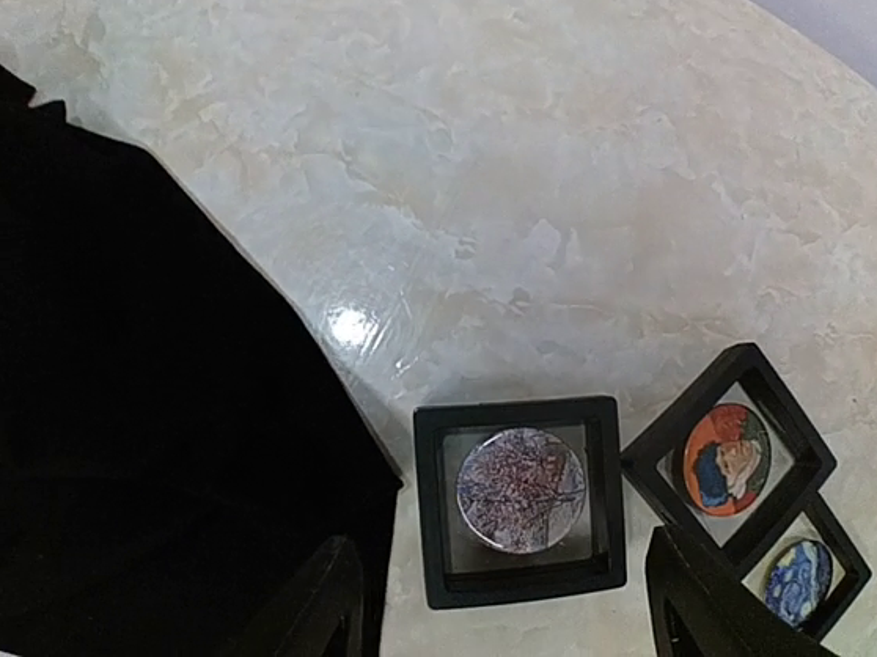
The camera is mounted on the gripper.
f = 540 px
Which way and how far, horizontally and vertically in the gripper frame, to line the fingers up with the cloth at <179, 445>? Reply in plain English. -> The sideways and vertical offset from the gripper's axis to the cloth at <179, 445> is 4 inches to the left and 1 inch down.
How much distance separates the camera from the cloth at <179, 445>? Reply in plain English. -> The range from the camera to the cloth at <179, 445> is 6 inches.
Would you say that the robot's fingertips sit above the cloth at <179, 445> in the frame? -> No.
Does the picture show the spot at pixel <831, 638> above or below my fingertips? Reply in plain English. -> In the picture, the spot at pixel <831, 638> is below the fingertips.
